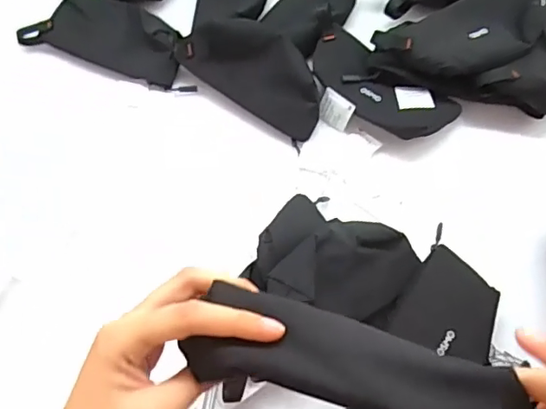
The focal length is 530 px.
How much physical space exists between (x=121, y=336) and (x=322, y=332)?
10.0 centimetres

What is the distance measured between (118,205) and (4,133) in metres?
0.17

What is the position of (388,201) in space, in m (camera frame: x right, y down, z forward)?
(0.136, -0.003, 0.622)

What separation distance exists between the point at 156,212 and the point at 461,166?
37.2 cm

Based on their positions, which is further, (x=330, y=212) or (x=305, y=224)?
(x=330, y=212)

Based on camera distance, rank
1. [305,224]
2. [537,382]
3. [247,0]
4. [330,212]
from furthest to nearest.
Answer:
[247,0]
[330,212]
[305,224]
[537,382]

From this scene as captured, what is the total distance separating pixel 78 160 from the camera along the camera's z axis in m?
0.67

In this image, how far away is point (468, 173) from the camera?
0.62m

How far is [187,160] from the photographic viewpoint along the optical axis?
66.9 cm

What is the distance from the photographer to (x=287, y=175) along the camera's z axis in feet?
2.10

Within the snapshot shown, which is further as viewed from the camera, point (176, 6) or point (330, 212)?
point (176, 6)

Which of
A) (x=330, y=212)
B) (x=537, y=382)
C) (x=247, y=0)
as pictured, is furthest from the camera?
(x=247, y=0)

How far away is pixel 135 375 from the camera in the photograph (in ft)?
0.88

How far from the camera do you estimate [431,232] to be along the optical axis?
603 mm

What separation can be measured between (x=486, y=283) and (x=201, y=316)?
1.319 feet

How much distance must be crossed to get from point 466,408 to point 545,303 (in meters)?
0.36

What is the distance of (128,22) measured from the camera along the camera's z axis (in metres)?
0.72

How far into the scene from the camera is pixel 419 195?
2.042 feet

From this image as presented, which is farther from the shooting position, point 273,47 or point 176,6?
point 176,6

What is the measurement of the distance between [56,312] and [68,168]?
176 millimetres

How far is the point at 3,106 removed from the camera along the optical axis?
0.68 m

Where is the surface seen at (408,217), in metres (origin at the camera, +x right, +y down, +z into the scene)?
(0.158, 0.015, 0.615)

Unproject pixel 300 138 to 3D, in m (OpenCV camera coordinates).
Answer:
(0.034, -0.081, 0.653)
